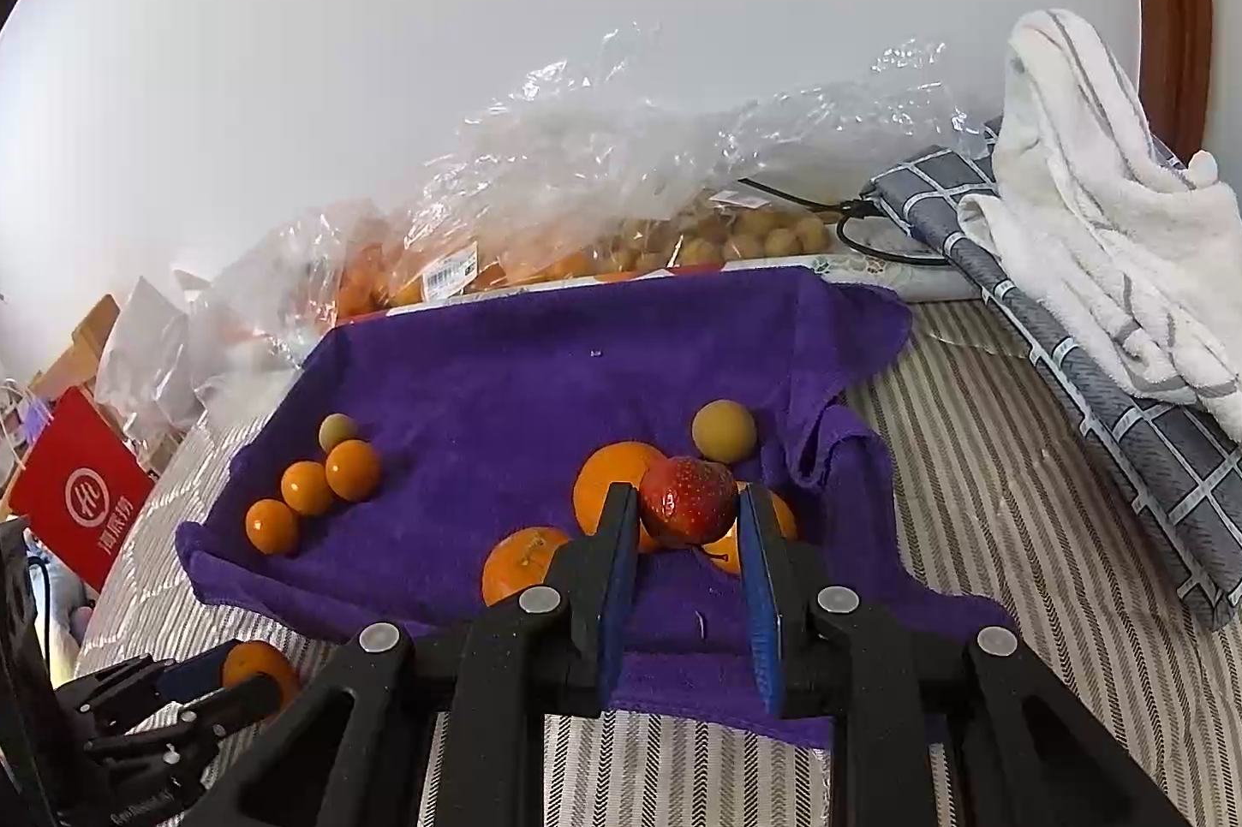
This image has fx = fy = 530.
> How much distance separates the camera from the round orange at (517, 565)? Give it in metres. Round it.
0.16 metres.
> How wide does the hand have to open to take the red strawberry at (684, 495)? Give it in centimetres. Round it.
2 centimetres.
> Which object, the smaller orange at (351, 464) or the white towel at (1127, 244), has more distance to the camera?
The smaller orange.
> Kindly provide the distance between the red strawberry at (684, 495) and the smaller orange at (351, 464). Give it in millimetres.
209 millimetres.
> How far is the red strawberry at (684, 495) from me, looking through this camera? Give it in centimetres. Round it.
11 centimetres.
